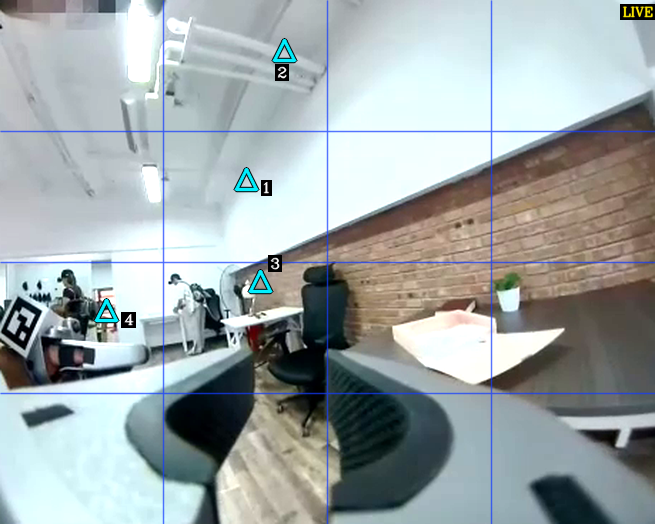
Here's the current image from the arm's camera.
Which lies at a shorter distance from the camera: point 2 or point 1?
point 2
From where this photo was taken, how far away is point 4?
2.99 m
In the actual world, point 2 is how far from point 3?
3.06 m
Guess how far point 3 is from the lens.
3.38 m
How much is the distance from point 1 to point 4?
3.98 m
